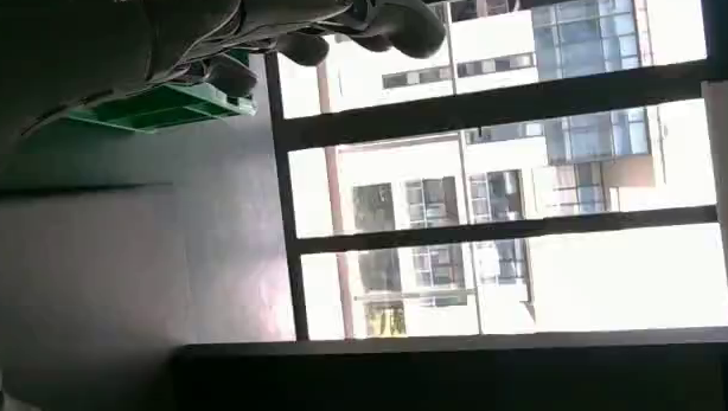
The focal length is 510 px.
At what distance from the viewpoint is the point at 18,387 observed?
27.2cm

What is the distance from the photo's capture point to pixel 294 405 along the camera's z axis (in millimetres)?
404

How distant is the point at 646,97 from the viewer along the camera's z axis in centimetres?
204.1

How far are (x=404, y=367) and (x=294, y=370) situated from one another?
0.290 feet

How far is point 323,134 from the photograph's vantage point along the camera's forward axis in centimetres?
234.8

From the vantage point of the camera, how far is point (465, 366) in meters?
0.38

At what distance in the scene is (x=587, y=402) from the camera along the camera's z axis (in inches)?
14.24

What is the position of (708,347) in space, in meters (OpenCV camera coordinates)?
(0.222, 0.092, 0.345)

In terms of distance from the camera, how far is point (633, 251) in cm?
215.2

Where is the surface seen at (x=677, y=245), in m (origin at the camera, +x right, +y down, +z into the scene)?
(1.244, 0.159, 2.109)

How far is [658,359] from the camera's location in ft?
1.15

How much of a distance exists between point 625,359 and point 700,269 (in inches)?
82.21

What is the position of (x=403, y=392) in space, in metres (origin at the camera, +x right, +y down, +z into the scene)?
(0.029, 0.141, 0.388)

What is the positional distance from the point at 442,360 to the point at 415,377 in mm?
24

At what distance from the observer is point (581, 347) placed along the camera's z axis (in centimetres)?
36.3
